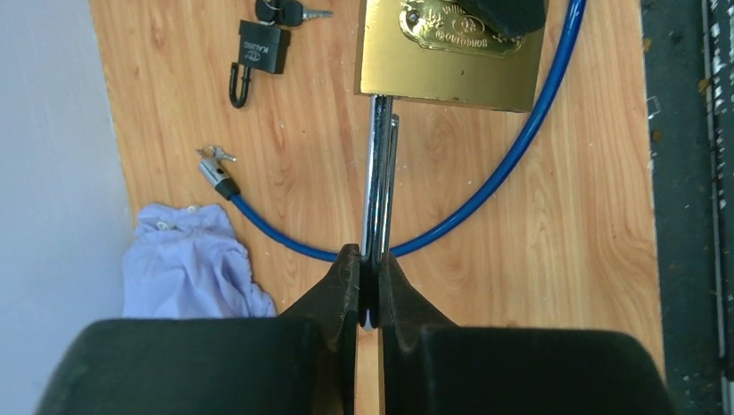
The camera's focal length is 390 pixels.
What distance separates the point at (x=54, y=280) from the camera (cm)? Just the number.
54.5

Can you estimate how far the point at (x=145, y=151) is from the point at (x=588, y=272) (cm)? Just the number.
61.1

Depth of the point at (x=42, y=297) from the viewer (cm)? Just the number.
53.1

I'm trying to figure out how much farther back the point at (x=145, y=151) is than the point at (x=305, y=245). Any idea (cm)? Just the number.
13.4

What's the depth of the point at (x=578, y=257) in this frame (cm)? Just the number.
32.0

Guess how far the point at (x=597, y=275) is from the lens. Report lengths in cm. Just the number.
31.5

